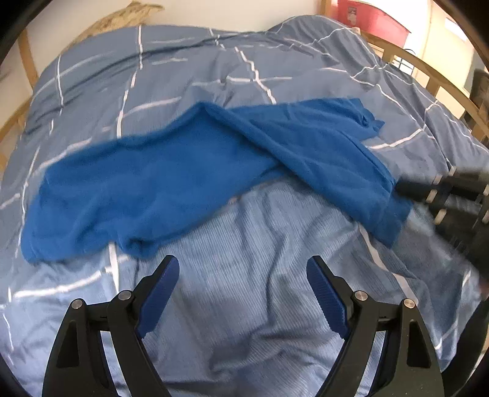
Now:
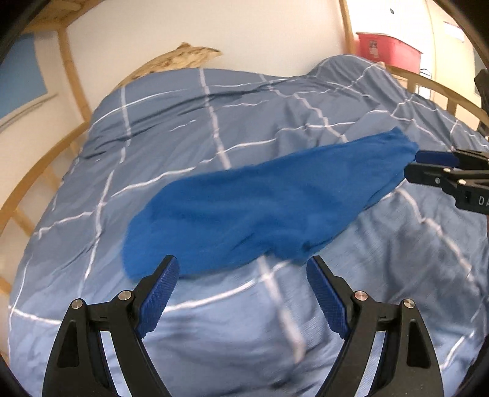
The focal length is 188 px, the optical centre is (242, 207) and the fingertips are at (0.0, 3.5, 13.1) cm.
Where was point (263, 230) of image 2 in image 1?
[104, 217]
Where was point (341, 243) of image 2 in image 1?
[204, 237]
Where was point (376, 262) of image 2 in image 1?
[257, 268]
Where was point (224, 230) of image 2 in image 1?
[76, 216]
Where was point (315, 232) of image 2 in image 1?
[147, 223]
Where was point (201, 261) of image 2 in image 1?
[61, 247]
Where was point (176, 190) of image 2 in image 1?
[56, 170]
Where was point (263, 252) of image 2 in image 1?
[110, 241]
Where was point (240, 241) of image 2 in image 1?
[83, 230]
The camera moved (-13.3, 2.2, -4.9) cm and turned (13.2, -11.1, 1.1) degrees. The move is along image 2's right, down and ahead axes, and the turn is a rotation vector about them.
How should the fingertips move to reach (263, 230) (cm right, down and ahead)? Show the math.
Same point in image 1: (104, 217)
Lens distortion: too large to triangulate
Depth ≈ 22.2 cm
Right of the camera = (x - centre x) · depth / focal length = (263 - 242) · 22.2 / 188 = 2.5 cm
Down from the camera = (y - centre y) · depth / focal length = (230 - 207) · 22.2 / 188 = 2.7 cm
Offset = (right, down, depth) - fingertips = (2.5, 2.7, 22.2) - (0.0, 3.5, 13.1) = (2.5, -0.8, 9.1) cm
Between the fingers? no
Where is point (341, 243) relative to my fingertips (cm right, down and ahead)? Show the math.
Same point in image 1: (204, 237)
Lens distortion: too large to triangulate
Depth ≈ 22.0 cm
Right of the camera ≈ 13.1 cm
Down from the camera ≈ 4.7 cm
Offset = (right, down, depth) - fingertips = (13.1, 4.7, 22.0) - (0.0, 3.5, 13.1) = (13.1, 1.2, 8.9) cm
Between the fingers? no
